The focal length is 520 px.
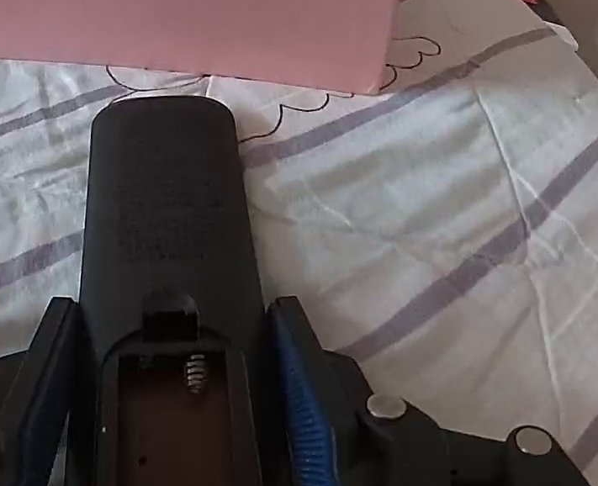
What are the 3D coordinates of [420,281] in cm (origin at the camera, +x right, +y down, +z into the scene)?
(3.3, 1.0, 13.6)

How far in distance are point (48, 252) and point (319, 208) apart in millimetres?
75

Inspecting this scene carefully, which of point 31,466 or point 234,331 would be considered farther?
point 234,331

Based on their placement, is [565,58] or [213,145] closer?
[213,145]

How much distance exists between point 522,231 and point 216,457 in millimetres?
116

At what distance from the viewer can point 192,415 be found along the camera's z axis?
8.9cm

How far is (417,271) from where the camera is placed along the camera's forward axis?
138mm

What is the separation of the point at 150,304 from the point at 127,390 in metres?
0.02

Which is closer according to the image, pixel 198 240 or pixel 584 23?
pixel 198 240

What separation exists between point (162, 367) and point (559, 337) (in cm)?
10.6

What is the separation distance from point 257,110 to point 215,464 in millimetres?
122

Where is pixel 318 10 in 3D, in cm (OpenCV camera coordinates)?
(0.9, -7.7, 16.3)

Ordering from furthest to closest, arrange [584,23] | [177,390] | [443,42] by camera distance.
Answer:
[584,23] → [443,42] → [177,390]

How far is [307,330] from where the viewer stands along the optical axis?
0.341 feet

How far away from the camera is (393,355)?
0.399 feet

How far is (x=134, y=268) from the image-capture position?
0.363 ft

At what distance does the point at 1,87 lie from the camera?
164mm

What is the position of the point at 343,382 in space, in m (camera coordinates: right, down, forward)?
(0.008, 0.024, 0.088)

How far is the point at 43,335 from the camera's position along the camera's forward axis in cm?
9.0

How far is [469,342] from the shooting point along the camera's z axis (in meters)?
0.13

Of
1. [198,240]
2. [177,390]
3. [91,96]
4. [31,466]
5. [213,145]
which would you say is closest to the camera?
[31,466]

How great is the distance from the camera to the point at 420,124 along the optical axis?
0.18m

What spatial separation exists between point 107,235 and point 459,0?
0.24 meters
